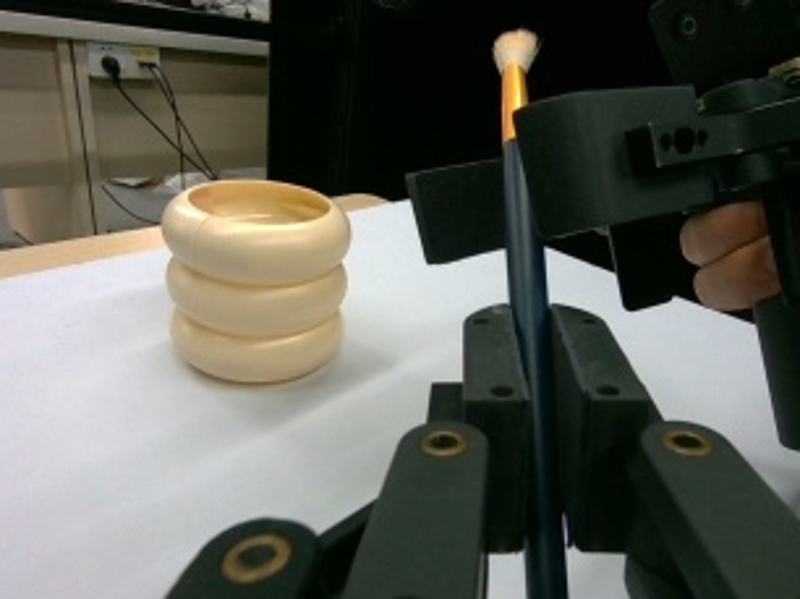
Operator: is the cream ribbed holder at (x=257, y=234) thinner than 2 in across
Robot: no
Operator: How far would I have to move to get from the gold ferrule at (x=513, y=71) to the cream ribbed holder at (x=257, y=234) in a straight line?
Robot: Estimated: 18.7 cm.
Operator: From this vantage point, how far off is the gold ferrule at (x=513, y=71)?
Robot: The camera is 15.2 cm from the gold ferrule at (x=513, y=71).
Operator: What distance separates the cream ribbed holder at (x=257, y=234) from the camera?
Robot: Estimated at 29.0 cm.
